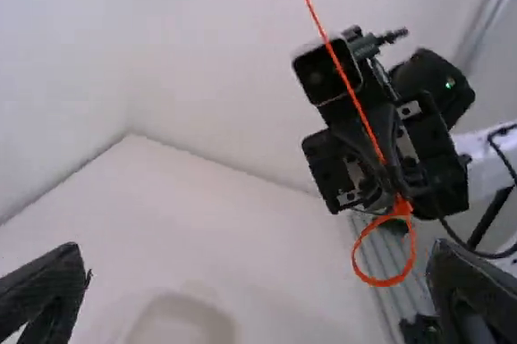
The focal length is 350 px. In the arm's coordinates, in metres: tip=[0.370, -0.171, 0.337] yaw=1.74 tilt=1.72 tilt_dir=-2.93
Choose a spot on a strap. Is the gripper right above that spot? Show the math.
Strap: at (402, 209)
Where the gripper would land: below the picture
Offset right in the picture ~ 0.086 m
Offset up in the picture ~ 0.085 m
Picture right, in the arm's axes = (cos(yaw), sin(yaw)) = (cos(1.74), sin(1.74)) = (-0.168, 0.986)
Picture up, in the arm's axes = (-sin(yaw), cos(yaw)) = (-0.986, -0.168)
Move = offset right * picture right + offset up * picture up = 0.086 * (-0.168, 0.986) + 0.085 * (-0.986, -0.168) = (-0.098, 0.071) m
New position = tip + move = (0.370, -0.171) + (-0.098, 0.071) = (0.272, -0.100) m
Distance to move = sqrt((-0.098)**2 + 0.071**2) = 0.121 m
Lined up (within 0.02 m)? 0.121 >= 0.02, so no
